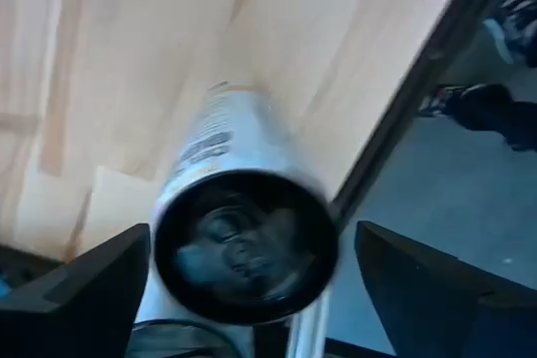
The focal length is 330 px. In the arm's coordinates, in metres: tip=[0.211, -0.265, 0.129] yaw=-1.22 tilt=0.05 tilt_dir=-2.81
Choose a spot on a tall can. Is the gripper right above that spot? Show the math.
Tall can: at (245, 236)
Where the gripper would land: (252, 239)
Error right in the image ≈ -0.003 m
Error up in the image ≈ 0.004 m
Image right, in the arm's axes = (cos(yaw), sin(yaw)) = (cos(-1.22), sin(-1.22)) = (0.344, -0.939)
Image up, in the arm's axes = (-sin(yaw), cos(yaw)) = (0.939, 0.344)
Move = error right * image right + error up * image up = -0.003 * (0.344, -0.939) + 0.004 * (0.939, 0.344) = (0.003, 0.004) m
Goal = tip + move = (0.211, -0.265) + (0.003, 0.004) = (0.214, -0.261) m
Length of the move = sqrt(0.003^2 + 0.004^2) = 0.005 m
Lined up (within 0.02 m)? 0.005 < 0.02, so yes
